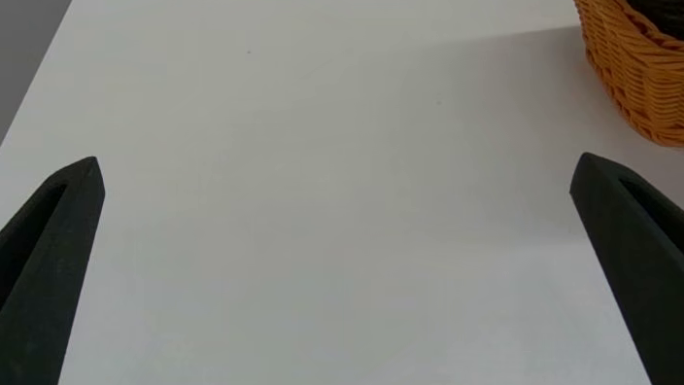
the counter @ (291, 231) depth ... 14.7 in
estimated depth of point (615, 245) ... 4.4 in
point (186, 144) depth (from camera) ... 17.3 in
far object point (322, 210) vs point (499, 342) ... point (322, 210)
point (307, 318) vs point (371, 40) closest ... point (307, 318)
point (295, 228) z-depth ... 14.8 in
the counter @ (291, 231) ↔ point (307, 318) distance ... 2.5 in
